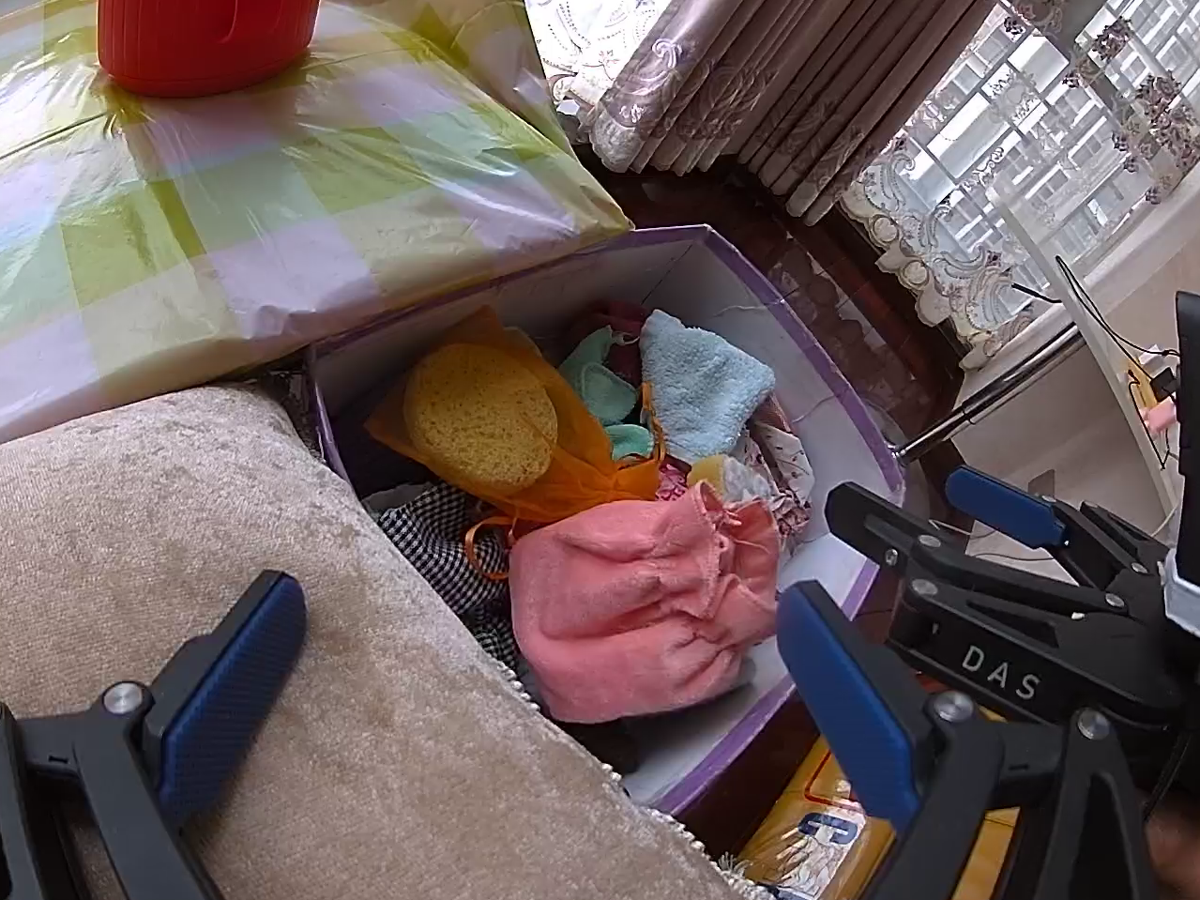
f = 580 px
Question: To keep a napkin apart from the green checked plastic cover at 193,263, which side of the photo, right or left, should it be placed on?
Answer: right

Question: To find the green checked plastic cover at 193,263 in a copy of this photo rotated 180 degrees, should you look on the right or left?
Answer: right

